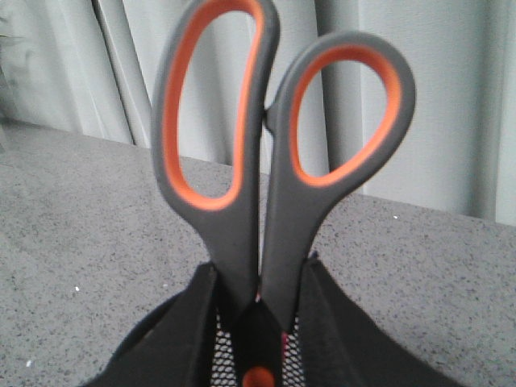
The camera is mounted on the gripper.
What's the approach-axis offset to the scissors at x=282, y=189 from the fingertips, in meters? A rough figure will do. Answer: 0.01 m
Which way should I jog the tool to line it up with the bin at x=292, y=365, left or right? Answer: Right
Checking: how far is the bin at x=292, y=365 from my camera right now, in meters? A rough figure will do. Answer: 0.14 m
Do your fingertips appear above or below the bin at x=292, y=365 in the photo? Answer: Above
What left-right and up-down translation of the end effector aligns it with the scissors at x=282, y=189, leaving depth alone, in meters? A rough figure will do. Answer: 0.01 m right, 0.03 m up
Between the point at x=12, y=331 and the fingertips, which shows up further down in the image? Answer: The point at x=12, y=331
